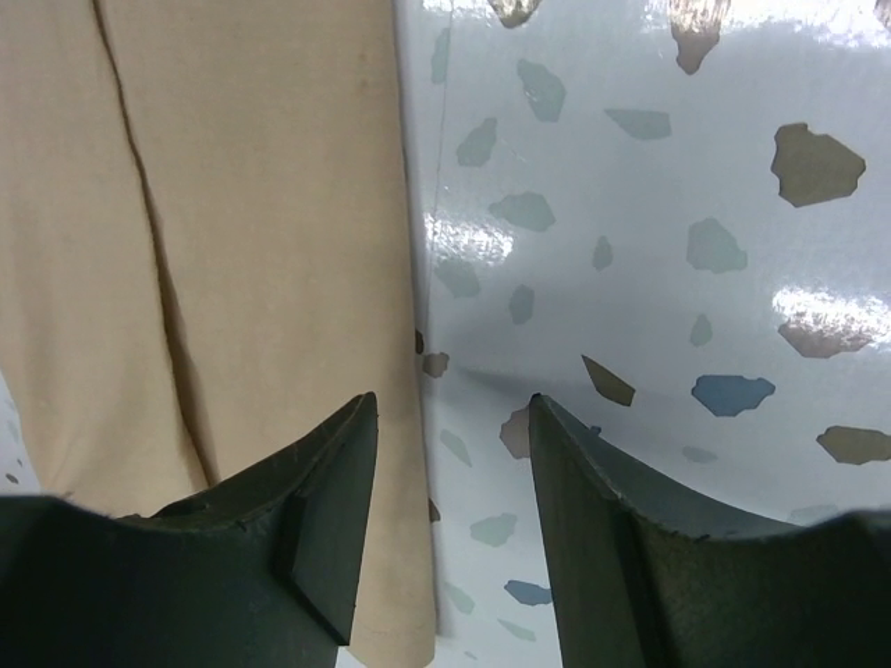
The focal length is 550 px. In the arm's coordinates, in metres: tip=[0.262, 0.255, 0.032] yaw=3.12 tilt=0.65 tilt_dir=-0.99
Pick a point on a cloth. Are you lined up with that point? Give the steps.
Cloth: pixel (251, 181)
Going straight down, the gripper lands at: (478, 379)
Gap right in the picture ≈ -0.075 m
Gap up in the picture ≈ 0.056 m
Picture right, in the arm's axes = (cos(yaw), sin(yaw)) = (cos(3.12), sin(3.12)) = (-1.000, 0.022)
Picture up, in the arm's axes = (-sin(yaw), cos(yaw)) = (-0.022, -1.000)
Move = gap right × picture right + gap up × picture up = -0.075 × (-1.000, 0.022) + 0.056 × (-0.022, -1.000) = (0.074, -0.058) m
Goal = tip + move = (0.262, 0.255) + (0.074, -0.058) = (0.336, 0.197) m
Distance to move = √(0.074² + (-0.058)²) = 0.094 m
Lined up (within 0.02 m)? 0.094 ≥ 0.02, so no
